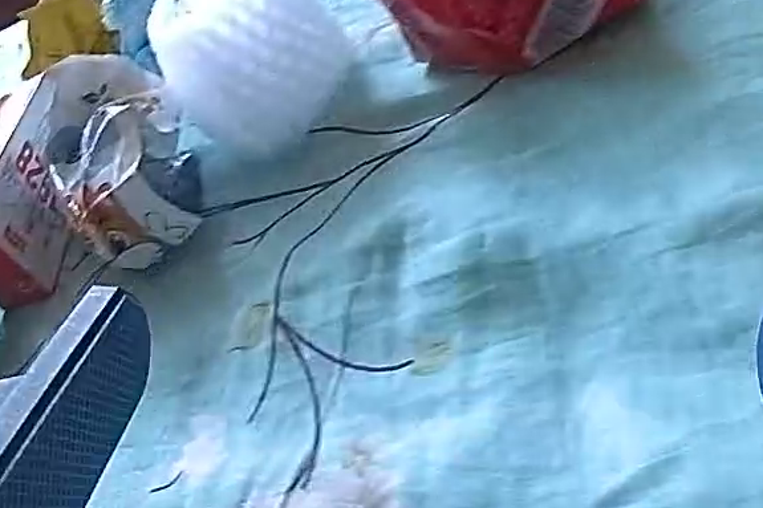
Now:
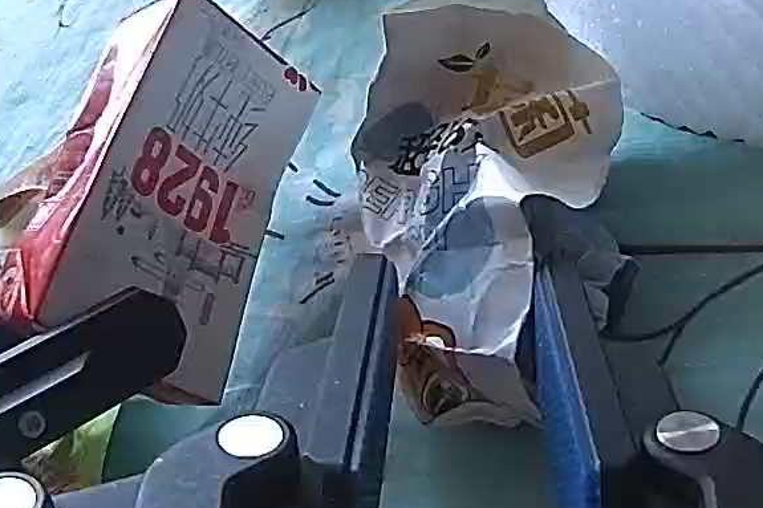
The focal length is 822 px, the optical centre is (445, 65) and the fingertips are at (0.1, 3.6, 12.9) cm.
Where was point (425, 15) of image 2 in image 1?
[69, 68]
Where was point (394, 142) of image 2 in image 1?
[64, 147]
